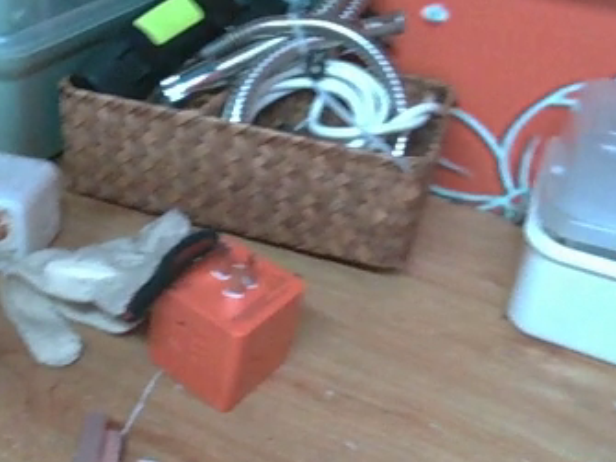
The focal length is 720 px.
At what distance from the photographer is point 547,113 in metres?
0.597

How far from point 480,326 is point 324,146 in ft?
0.504

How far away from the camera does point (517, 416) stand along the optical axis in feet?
1.352

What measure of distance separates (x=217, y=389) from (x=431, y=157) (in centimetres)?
20.2

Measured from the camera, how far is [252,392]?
39.0 cm

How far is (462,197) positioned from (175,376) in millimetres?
353

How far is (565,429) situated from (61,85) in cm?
38.7

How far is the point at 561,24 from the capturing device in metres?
0.566

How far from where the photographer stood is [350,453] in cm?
36.7

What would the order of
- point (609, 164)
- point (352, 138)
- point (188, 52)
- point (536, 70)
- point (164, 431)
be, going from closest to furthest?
point (164, 431), point (609, 164), point (352, 138), point (188, 52), point (536, 70)

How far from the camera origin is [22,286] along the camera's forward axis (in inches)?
15.87

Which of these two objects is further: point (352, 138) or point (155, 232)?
point (352, 138)

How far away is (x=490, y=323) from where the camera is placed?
48.0cm

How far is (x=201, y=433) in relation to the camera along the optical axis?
0.360 m

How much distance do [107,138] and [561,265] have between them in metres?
0.303

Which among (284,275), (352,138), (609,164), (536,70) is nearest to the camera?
(284,275)

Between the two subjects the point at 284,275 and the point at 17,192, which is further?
the point at 17,192

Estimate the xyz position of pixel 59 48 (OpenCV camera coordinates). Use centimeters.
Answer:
(-17.6, -12.9, 49.3)

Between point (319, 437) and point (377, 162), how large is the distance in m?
0.172

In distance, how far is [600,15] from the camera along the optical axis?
555 millimetres

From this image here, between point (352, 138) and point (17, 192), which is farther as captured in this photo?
point (352, 138)

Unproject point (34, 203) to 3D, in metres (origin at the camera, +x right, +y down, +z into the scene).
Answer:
(-0.167, -0.017, 0.420)

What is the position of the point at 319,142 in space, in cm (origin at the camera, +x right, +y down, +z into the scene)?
(0.6, -5.5, 45.7)
